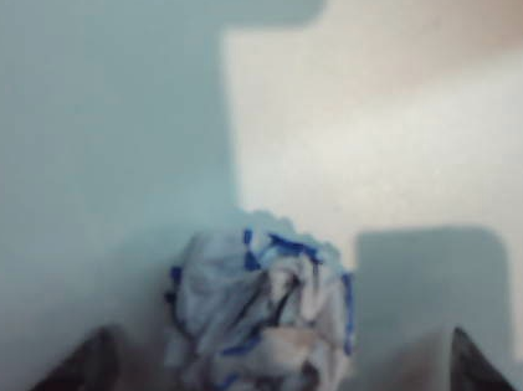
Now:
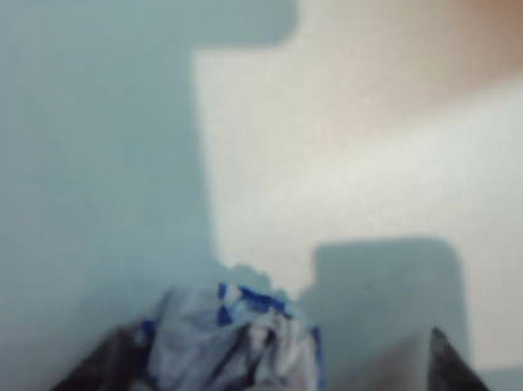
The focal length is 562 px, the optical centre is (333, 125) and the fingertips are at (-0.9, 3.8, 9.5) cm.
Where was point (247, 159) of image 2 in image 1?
[276, 117]
